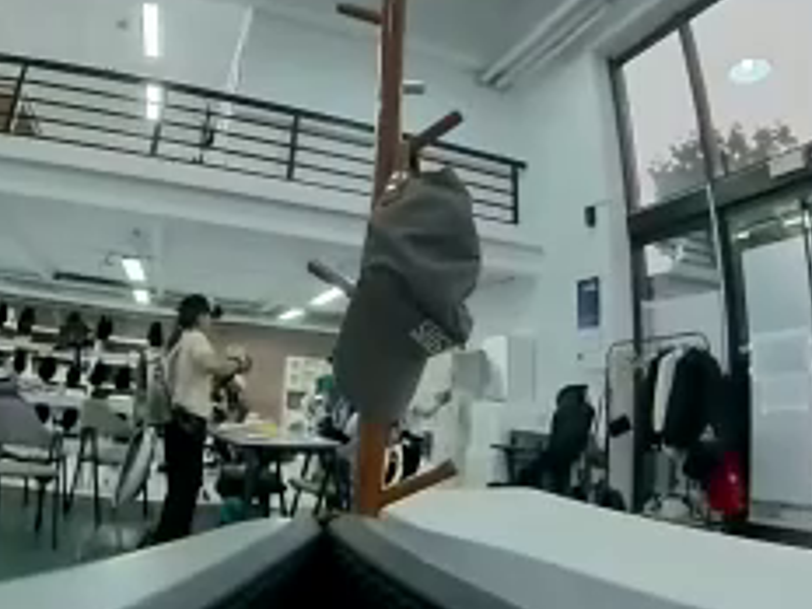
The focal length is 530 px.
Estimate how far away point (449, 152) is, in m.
5.325
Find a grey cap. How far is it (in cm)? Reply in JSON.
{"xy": [407, 313], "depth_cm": 51.2}
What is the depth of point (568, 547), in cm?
97.5
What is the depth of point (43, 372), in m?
4.039
